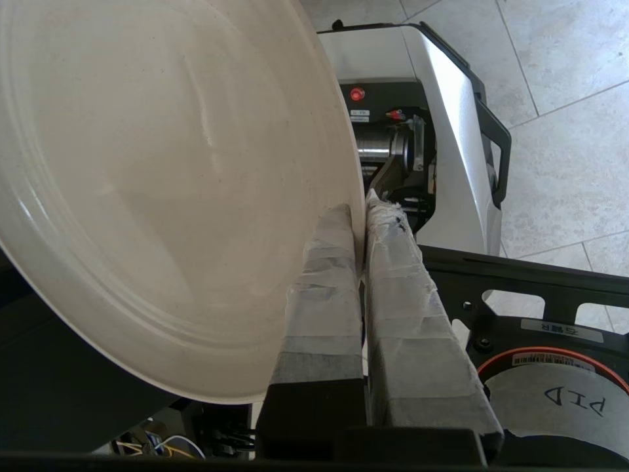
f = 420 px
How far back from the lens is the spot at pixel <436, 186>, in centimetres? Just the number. 89.5
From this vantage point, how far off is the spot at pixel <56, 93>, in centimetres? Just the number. 19.6
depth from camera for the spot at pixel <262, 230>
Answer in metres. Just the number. 0.195
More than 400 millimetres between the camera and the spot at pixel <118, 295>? no
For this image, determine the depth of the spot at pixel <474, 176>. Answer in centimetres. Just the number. 81.8
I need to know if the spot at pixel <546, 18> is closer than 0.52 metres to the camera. no
